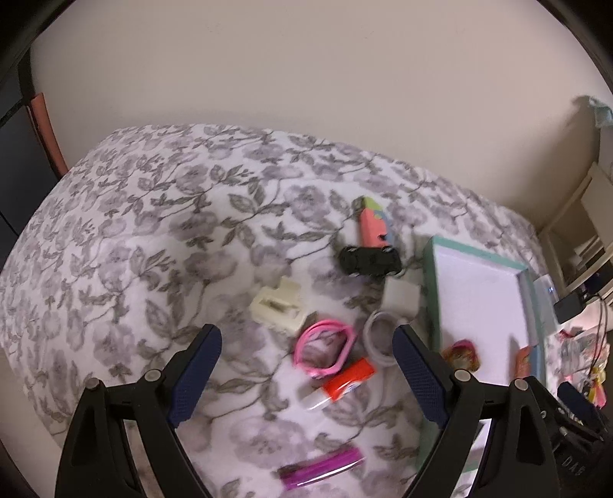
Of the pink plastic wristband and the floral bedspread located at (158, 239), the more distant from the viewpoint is the floral bedspread.
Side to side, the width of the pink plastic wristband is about 49 millimeters.
